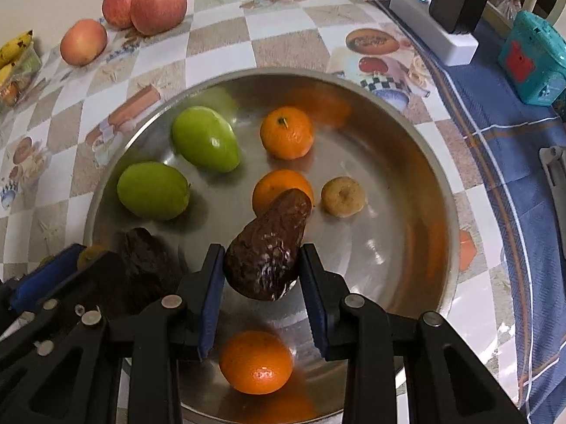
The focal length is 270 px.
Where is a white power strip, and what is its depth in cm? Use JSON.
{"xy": [430, 24], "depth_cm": 19.3}
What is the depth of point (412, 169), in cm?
14.5
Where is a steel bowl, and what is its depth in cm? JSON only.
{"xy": [413, 163], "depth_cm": 14.4}
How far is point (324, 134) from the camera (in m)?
0.184
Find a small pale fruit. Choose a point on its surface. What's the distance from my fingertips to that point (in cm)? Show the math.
Where the fingertips would meet: at (261, 256), depth ≈ 12.9 cm
Small pale fruit: at (343, 196), depth ≈ 14.7 cm
Forward = object depth − fingertip depth = 14.7 − 12.9 = 1.8 cm
Right of the fingertips ≈ 4.7 cm
Down from the fingertips ≈ -2.9 cm
Total distance = √(forward² + right² + down²) = √(1.8² + 4.7² + (-2.9)²) = 5.8 cm
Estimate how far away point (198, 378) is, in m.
0.126
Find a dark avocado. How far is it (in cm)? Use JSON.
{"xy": [149, 263], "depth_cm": 14.2}
